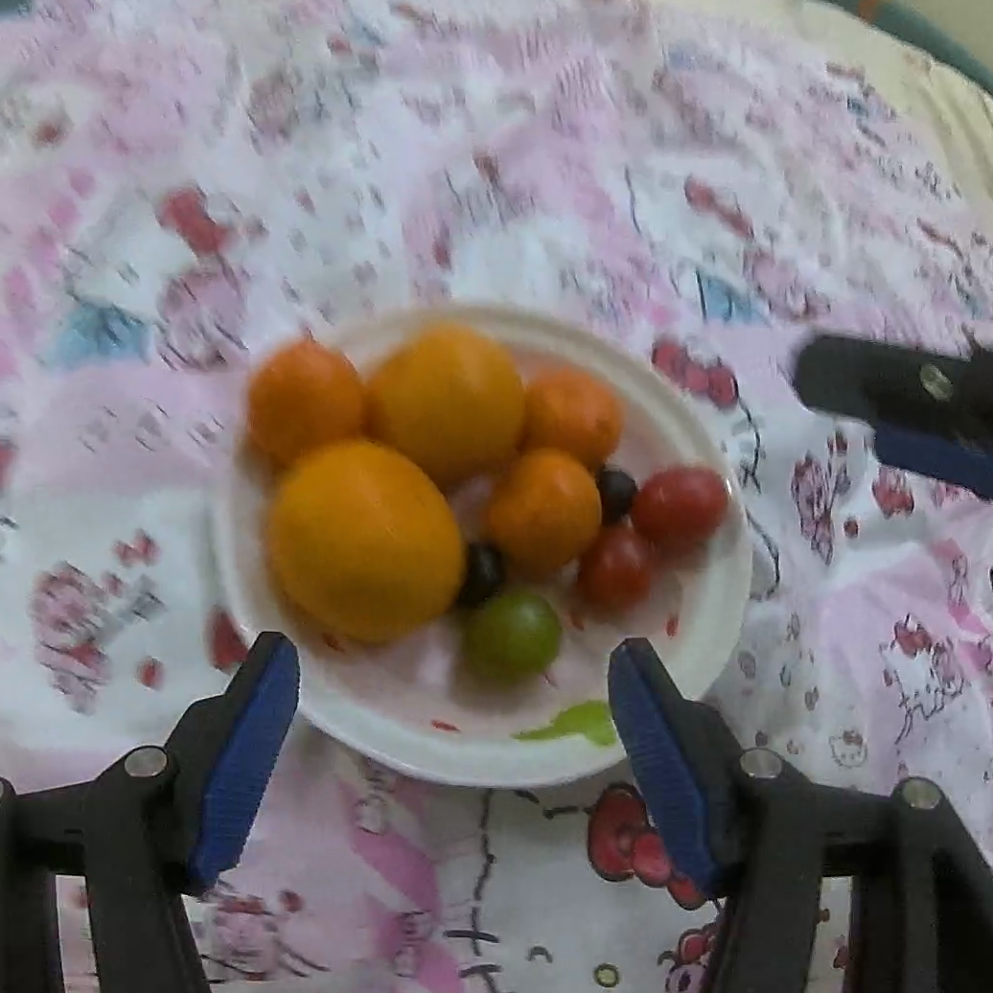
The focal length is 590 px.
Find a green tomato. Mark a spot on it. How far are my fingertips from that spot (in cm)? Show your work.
Where the fingertips would meet: pixel (450, 650), depth ~ 13.1 cm
Green tomato: pixel (511, 635), depth ~ 18.8 cm
Ahead = object depth - fingertip depth = 18.8 - 13.1 = 5.7 cm
Right of the fingertips ~ 2.0 cm
Down from the fingertips ~ 1.1 cm
Total distance = sqrt(ahead**2 + right**2 + down**2) = sqrt(5.7**2 + 2.0**2 + 1.1**2) = 6.1 cm
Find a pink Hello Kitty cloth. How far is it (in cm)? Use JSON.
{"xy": [544, 935], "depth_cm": 16.0}
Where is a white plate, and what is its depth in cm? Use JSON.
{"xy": [717, 638], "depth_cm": 19.1}
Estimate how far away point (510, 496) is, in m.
0.20
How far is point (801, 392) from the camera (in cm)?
11.9
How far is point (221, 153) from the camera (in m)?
0.29
